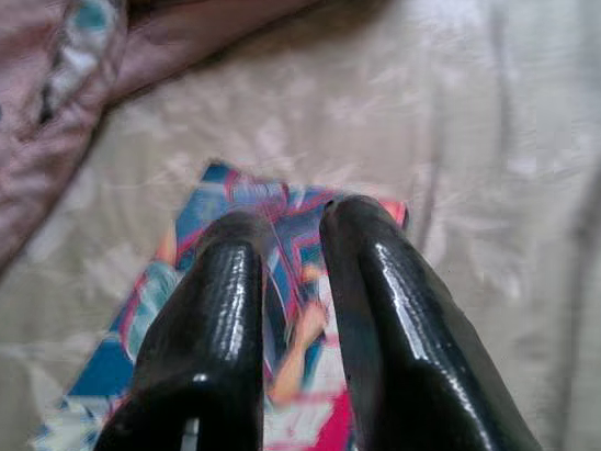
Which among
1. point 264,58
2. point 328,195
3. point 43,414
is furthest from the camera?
point 264,58

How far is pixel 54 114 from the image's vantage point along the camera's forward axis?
0.325 metres

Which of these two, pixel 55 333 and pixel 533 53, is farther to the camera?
pixel 533 53

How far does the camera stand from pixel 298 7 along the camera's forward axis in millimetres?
463

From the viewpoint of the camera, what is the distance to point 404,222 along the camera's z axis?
304 millimetres

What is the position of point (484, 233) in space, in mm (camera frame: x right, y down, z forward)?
(125, 5, 302)

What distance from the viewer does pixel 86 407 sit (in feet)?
0.765

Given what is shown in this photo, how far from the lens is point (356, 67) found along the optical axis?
1.372ft

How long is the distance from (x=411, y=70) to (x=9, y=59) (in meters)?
0.363

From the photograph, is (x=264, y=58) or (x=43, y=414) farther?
(x=264, y=58)

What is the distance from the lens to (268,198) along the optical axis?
1.039 feet

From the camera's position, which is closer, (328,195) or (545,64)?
(328,195)

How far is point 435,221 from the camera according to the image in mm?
310

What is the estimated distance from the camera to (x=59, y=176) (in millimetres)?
329

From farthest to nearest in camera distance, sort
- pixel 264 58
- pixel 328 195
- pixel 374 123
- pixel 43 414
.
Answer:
pixel 264 58, pixel 374 123, pixel 328 195, pixel 43 414

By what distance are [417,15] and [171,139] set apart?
0.957 feet

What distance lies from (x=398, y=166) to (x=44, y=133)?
10.58 inches

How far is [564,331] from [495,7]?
363mm

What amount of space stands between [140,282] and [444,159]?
0.787 ft

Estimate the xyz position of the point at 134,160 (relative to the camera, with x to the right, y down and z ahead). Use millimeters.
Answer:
(-137, -53, 358)

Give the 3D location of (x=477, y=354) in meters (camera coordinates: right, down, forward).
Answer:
(0.024, 0.018, 0.061)

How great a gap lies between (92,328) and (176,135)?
0.577 feet

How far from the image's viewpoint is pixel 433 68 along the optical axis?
41.2cm
